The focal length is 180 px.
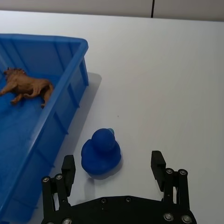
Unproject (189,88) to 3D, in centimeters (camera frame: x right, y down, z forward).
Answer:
(12.1, -3.6, 29.0)

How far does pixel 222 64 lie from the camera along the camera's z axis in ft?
1.04

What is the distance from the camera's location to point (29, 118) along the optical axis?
26.9 centimetres

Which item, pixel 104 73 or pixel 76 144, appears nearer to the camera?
pixel 76 144

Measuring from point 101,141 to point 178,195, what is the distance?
0.09m

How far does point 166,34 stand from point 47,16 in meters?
0.30

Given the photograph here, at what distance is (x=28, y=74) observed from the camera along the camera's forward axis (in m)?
0.33

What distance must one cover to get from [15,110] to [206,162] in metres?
0.28

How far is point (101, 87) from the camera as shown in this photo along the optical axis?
30.3 centimetres

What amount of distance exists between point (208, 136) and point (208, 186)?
0.06 meters

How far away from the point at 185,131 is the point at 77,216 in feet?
0.62

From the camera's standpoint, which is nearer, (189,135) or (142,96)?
(189,135)

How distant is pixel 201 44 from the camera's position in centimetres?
35.5

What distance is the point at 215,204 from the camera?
19.3 cm

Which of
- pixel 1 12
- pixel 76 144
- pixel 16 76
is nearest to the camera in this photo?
pixel 76 144

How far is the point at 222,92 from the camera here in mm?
280

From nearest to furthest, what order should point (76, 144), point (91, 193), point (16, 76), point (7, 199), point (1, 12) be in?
point (7, 199), point (91, 193), point (76, 144), point (16, 76), point (1, 12)

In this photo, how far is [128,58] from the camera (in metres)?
0.34

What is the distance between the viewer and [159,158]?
164 mm

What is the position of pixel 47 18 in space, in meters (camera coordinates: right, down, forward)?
(-0.161, -0.235, 0.454)

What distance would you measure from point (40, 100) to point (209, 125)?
252 mm

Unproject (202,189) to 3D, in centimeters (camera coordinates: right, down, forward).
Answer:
(9.9, 8.5, 20.2)

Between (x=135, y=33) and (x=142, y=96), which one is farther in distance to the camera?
(x=135, y=33)
